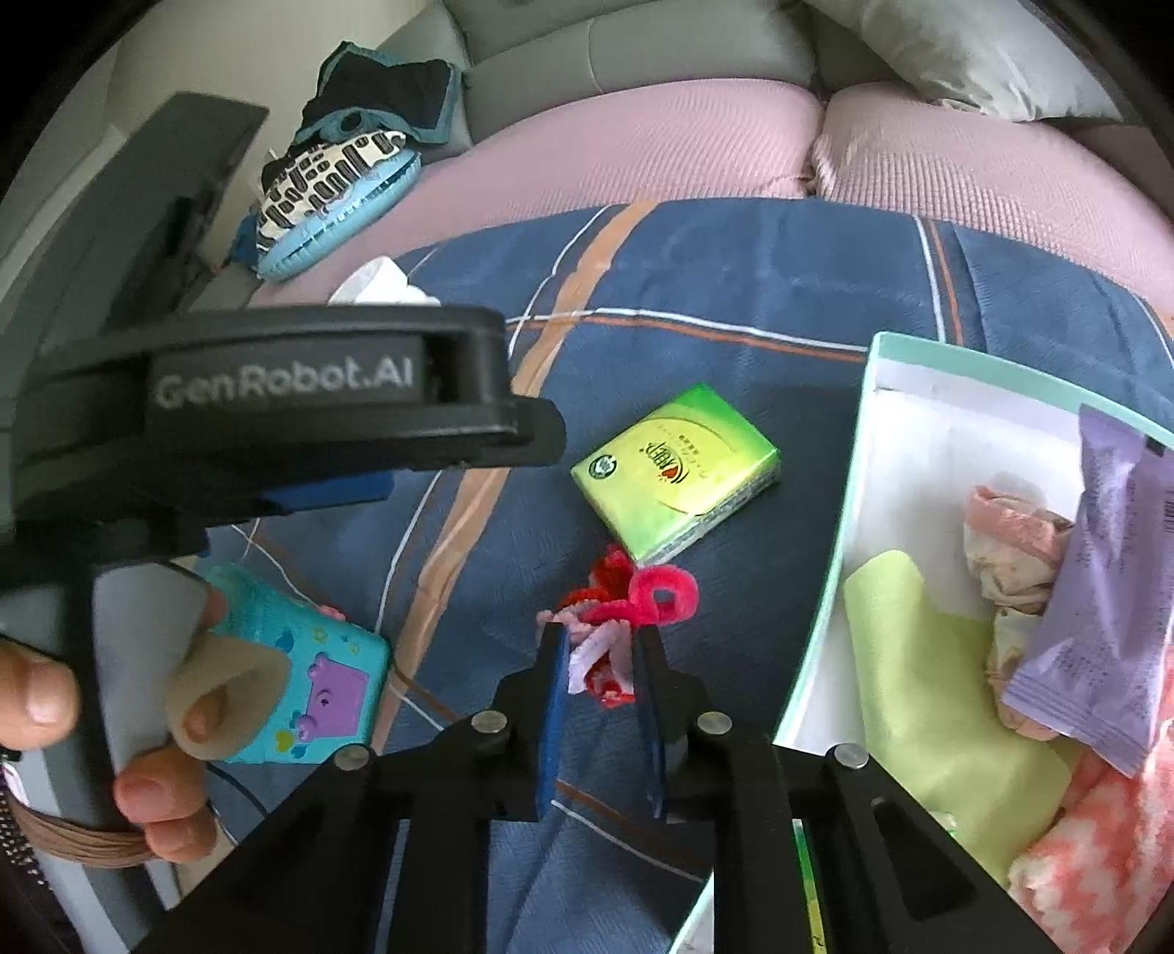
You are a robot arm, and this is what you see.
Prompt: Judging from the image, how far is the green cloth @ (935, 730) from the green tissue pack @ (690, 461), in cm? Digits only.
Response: 12.1

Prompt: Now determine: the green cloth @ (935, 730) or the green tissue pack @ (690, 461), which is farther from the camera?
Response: green tissue pack

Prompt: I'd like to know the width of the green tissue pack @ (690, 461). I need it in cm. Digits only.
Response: 6.2

